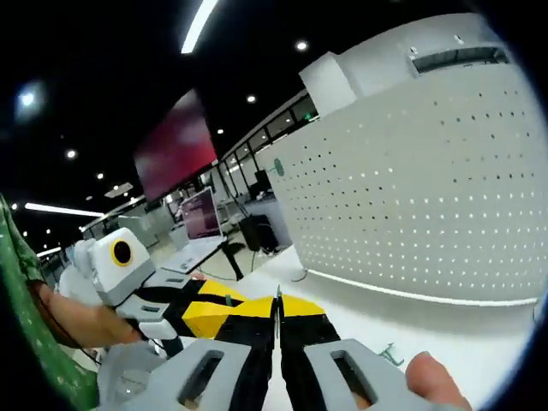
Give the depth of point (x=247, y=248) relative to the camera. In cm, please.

323.5

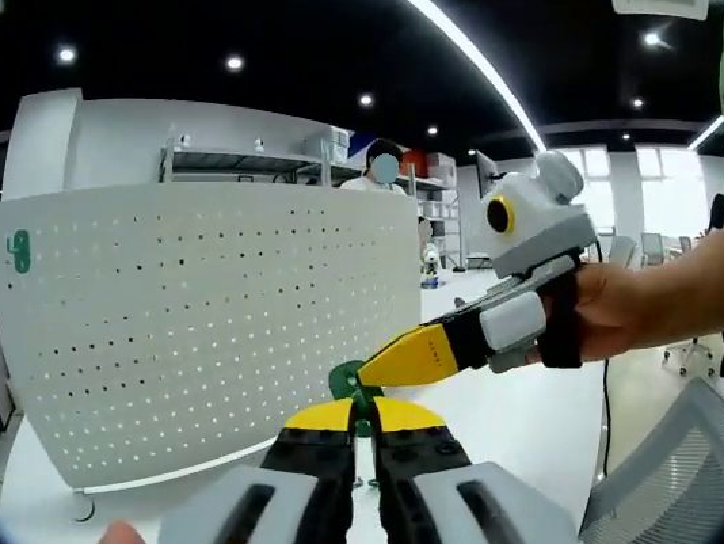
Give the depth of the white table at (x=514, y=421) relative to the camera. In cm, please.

36.4

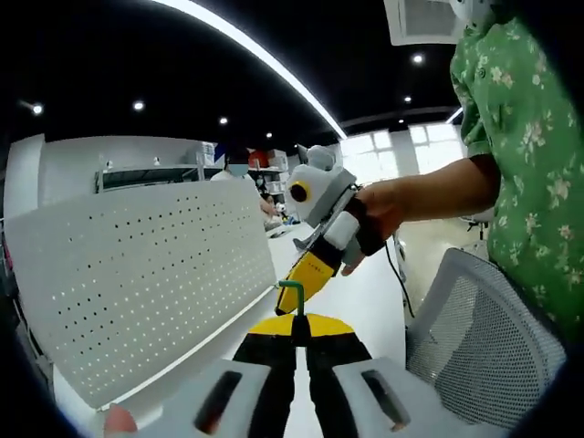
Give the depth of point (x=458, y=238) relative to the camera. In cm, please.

246.4

